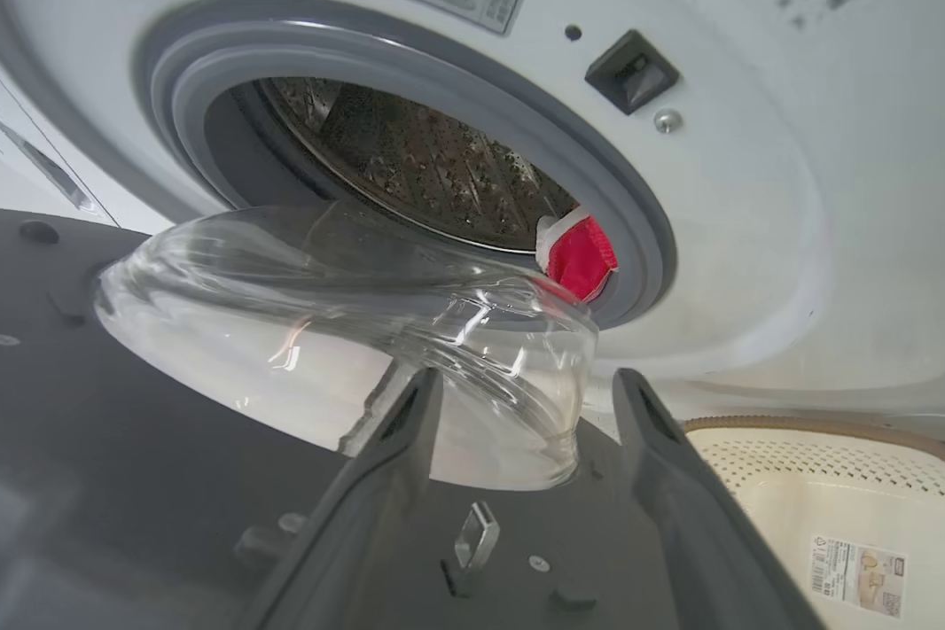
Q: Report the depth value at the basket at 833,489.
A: Roughly 44.5 cm from the viewpoint.
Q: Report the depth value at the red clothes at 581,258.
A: Roughly 36.3 cm from the viewpoint.
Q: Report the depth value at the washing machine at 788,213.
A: Roughly 18.3 cm from the viewpoint.
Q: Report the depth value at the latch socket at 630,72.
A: Roughly 14.4 cm from the viewpoint.
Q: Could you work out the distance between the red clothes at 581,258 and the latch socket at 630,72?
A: Around 22.0 cm, point to point.
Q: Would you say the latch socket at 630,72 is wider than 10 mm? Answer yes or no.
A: Yes.
